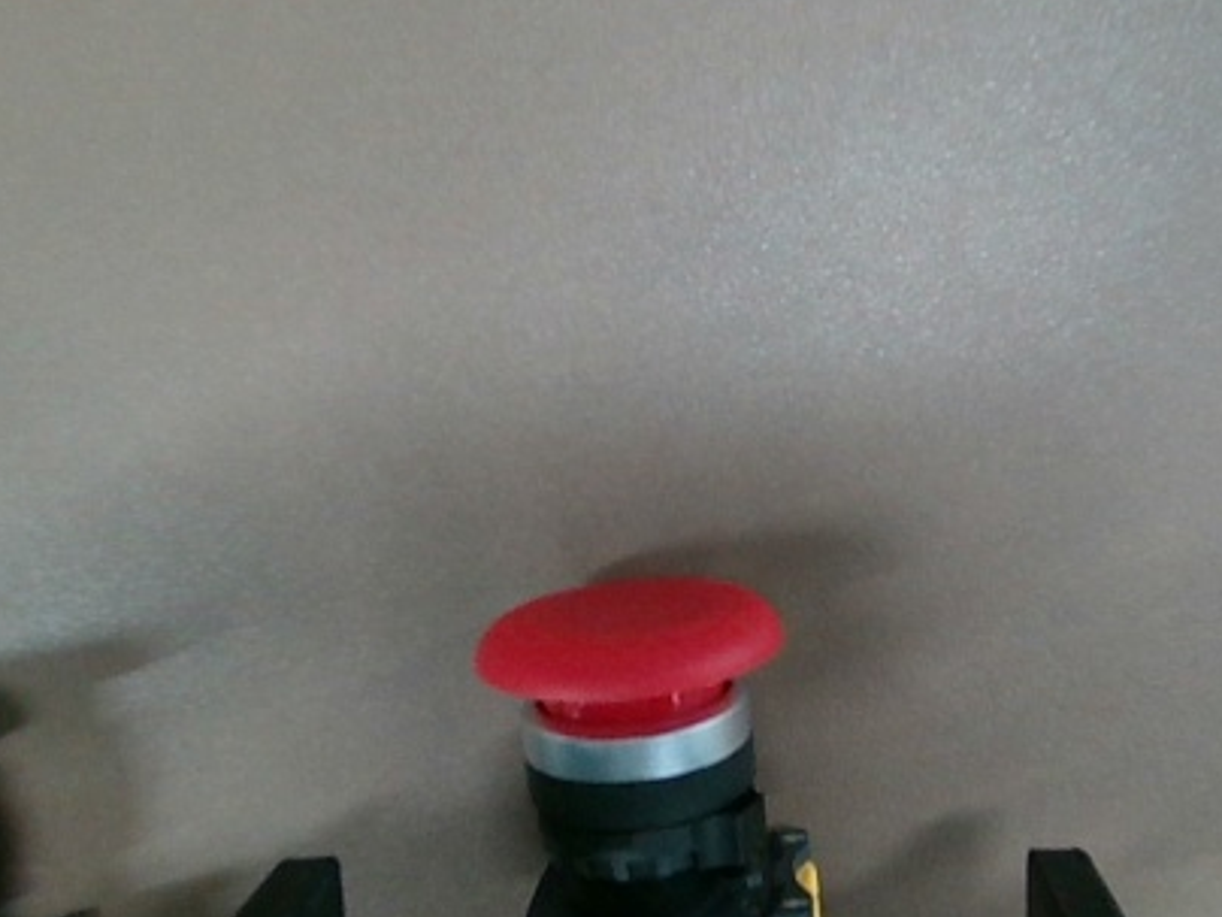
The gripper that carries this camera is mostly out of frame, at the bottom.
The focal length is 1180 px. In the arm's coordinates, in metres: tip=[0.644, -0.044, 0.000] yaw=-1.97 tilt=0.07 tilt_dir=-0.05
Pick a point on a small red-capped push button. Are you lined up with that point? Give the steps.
Small red-capped push button: pixel (630, 767)
Where the gripper would land: (686, 875)
Error right in the picture ≈ -0.006 m
Error up in the picture ≈ 0.020 m
Picture right, in the arm's axes = (cos(yaw), sin(yaw)) = (cos(-1.97), sin(-1.97)) = (-0.389, -0.921)
Picture up, in the arm's axes = (-sin(yaw), cos(yaw)) = (0.921, -0.389)
Move = error right * picture right + error up * picture up = -0.006 * (-0.389, -0.921) + 0.020 * (0.921, -0.389) = (0.021, -0.002) m
Target = tip + move = (0.644, -0.044) + (0.021, -0.002) = (0.665, -0.046) m
Distance to move = sqrt(0.021^2 + (-0.002)^2) = 0.021 m
Lined up (within 0.02 m)? 0.021 >= 0.02, so no
